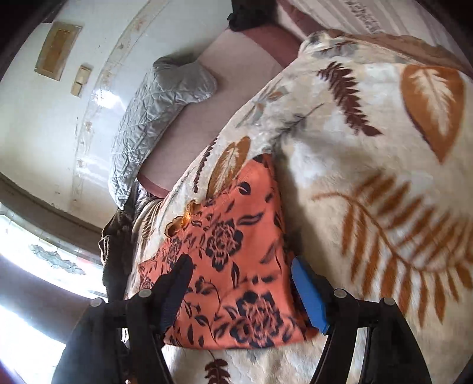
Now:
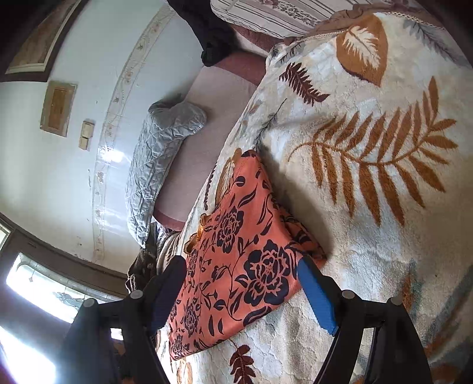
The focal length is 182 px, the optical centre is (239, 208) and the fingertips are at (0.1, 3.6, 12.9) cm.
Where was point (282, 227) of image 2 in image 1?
[288, 291]
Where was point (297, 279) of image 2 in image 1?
[285, 342]
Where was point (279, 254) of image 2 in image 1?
[272, 312]
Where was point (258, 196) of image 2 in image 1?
[265, 227]
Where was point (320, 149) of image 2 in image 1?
[357, 211]
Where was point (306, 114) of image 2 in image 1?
[345, 140]
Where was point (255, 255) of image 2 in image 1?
[251, 297]
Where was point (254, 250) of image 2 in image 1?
[251, 291]
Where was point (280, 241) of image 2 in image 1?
[280, 303]
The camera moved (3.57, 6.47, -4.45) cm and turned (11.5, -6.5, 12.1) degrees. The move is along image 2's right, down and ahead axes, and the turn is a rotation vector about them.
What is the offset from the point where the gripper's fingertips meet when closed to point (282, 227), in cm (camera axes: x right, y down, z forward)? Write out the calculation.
Same point in image 1: (288, 291)
Lens distortion: significant, but it mostly cancels in the depth
Corrected for the turn = (288, 291) rotated by (-11.5, 6.5, -12.1) degrees = (342, 328)
Parallax in y = 328 - 227 = 101 px
Pixels from centre = 328 - 208 = 120 px
Depth = (focal length * move down - pixels from centre * move ahead) / parallax = (182 * 6.47 - 120 * (-4.45)) / 101 = (1177.54 - (-534)) / 101 = 1711.54 / 101 = 16.9 cm
Right of the camera = (x - centre x) * depth / focal length = (282 - 239) * 16.9 / 182 = 4.0 cm
Down from the camera = (y - centre y) * depth / focal length = (227 - 208) * 16.9 / 182 = 1.8 cm
Offset = (right, down, depth) - fingertips = (4.0, 1.8, 16.9) - (0.1, 3.6, 12.9) = (3.9, -1.8, 4.0) cm
Between the fingers? no
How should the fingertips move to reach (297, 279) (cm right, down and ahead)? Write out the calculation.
Same point in image 1: (285, 342)
Lens distortion: too large to triangulate
Depth ~ 13.7 cm
Right of the camera ~ 4.7 cm
Down from the camera ~ 5.9 cm
Offset = (right, down, depth) - fingertips = (4.7, 5.9, 13.7) - (0.1, 3.6, 12.9) = (4.6, 2.3, 0.8) cm
Between the fingers? no
